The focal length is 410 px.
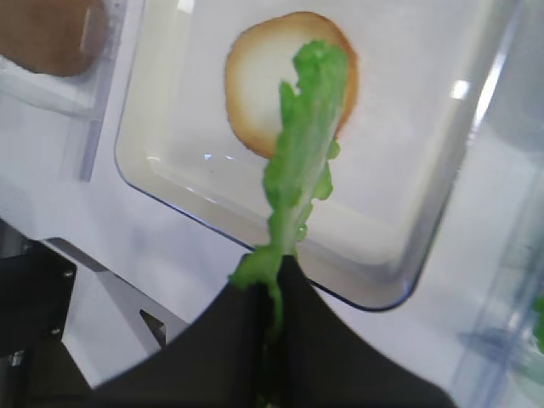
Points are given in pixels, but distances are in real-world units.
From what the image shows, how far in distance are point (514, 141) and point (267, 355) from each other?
0.635ft

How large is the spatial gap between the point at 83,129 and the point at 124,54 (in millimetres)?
84

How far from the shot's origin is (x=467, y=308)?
0.24 metres

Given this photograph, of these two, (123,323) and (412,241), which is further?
(123,323)

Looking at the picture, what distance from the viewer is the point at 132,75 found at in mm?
339

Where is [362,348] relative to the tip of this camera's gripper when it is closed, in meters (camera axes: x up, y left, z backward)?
(-0.002, -0.016, 0.050)

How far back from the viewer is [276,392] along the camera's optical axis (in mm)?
100

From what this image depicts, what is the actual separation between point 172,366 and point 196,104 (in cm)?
28.4

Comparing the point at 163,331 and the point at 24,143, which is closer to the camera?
the point at 163,331

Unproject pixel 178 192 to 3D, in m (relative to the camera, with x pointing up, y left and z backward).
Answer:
(-0.001, 0.077, -0.334)

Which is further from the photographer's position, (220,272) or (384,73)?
(220,272)

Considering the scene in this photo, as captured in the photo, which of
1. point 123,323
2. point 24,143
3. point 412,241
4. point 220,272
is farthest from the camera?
point 24,143

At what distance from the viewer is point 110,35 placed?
1.215ft

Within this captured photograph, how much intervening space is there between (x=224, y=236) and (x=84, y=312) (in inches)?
8.47

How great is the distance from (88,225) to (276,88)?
9.51 inches

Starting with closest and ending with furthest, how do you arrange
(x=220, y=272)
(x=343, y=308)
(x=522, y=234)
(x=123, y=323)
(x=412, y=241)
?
1. (x=522, y=234)
2. (x=412, y=241)
3. (x=343, y=308)
4. (x=220, y=272)
5. (x=123, y=323)

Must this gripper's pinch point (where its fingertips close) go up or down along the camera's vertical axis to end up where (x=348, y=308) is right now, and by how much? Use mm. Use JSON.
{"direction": "down", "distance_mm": 53}

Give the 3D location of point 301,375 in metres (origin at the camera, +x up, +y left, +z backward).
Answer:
(-0.028, -0.004, -0.063)

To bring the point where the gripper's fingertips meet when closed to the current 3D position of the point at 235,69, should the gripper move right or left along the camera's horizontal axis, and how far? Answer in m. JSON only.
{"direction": "left", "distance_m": 0.026}

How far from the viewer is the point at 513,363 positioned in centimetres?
23.0

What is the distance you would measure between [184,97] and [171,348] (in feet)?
0.94

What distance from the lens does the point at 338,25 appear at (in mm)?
268

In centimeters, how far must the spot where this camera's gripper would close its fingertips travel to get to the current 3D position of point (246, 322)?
4.2

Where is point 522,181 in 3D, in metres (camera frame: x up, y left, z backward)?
(0.005, -0.134, -0.226)

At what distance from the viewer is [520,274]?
0.748ft

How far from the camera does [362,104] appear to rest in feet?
0.86

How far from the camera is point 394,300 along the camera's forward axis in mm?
256
